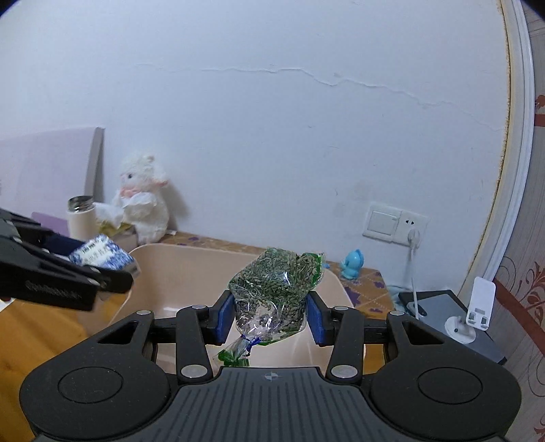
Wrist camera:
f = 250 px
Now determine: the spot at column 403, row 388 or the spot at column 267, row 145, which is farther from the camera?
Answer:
The spot at column 267, row 145
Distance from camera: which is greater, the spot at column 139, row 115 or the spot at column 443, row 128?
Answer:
The spot at column 139, row 115
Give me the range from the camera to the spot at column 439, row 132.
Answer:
48.5 cm
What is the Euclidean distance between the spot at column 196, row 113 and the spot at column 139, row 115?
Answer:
17.9 cm
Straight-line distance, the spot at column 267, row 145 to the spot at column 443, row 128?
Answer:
44.8 cm
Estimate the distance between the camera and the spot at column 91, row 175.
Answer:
60.4 cm
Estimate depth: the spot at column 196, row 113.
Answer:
55.8 cm
